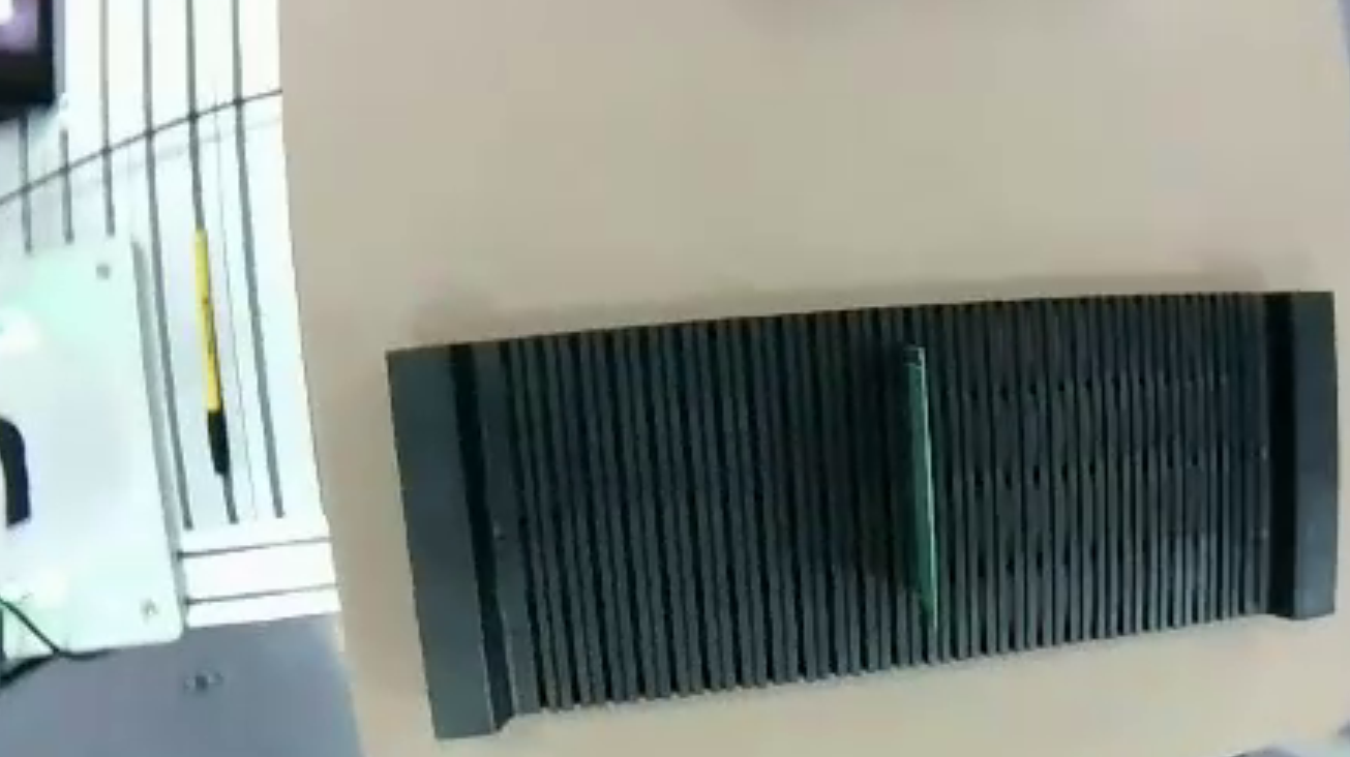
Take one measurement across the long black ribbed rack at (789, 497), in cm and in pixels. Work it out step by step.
Real size ≈ 17.6 cm
Edge pixels: (858, 310), (894, 665)
Apparent size = √((894 - 858)² + (665 - 310)²) = 357 px
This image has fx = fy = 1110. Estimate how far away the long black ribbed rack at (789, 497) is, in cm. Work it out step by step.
Depth = focal length × real size / apparent size = 1110 × 17.6 / 357 = 54.7 cm
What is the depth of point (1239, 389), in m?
0.55
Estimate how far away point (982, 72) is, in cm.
52.4
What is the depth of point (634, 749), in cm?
55.1
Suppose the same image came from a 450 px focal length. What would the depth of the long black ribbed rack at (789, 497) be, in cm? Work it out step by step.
Depth = focal length × real size / apparent size = 450 × 17.6 / 357 = 22.2 cm
